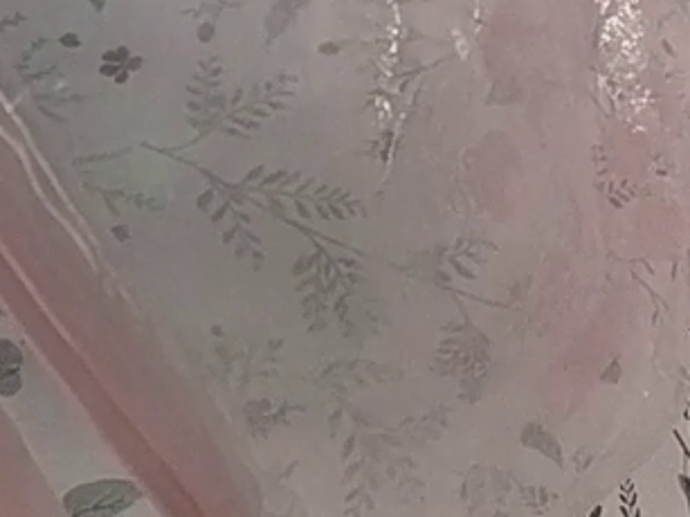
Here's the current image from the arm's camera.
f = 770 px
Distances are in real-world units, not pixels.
pixel x=34, y=491 to pixel x=560, y=446 straight line: 0.189 m
pixel x=675, y=21 farther than pixel x=560, y=446 by: 0.077 m
pixel x=259, y=351 depth estimate: 0.260 m
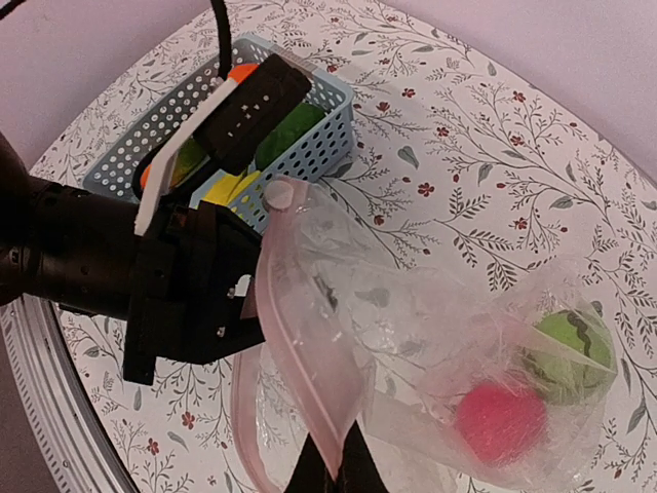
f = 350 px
pixel x=327, y=450 to pixel x=530, y=255 straight line: 0.315 m
pixel x=530, y=255 farther than pixel x=327, y=450 by: 0.240 m
pixel x=109, y=90 depth estimate: 0.560 m
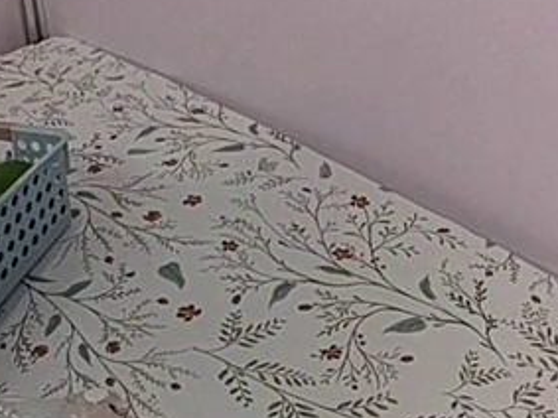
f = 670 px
pixel x=434, y=204 to pixel x=150, y=62 straight line: 0.420 m
pixel x=83, y=135 farther than pixel x=434, y=204 by: 0.097 m
pixel x=8, y=306 depth estimate: 0.480 m
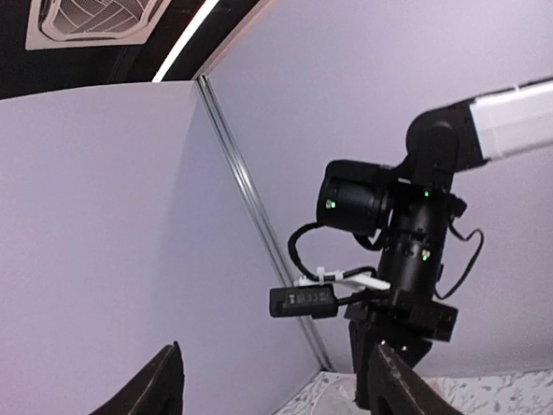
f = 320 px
pixel x=222, y=308 to pixel x=150, y=75 straight line: 2.752 m
pixel x=150, y=75 farther than pixel x=49, y=114 by: 2.167 m
pixel x=113, y=304 depth estimate: 0.578 m
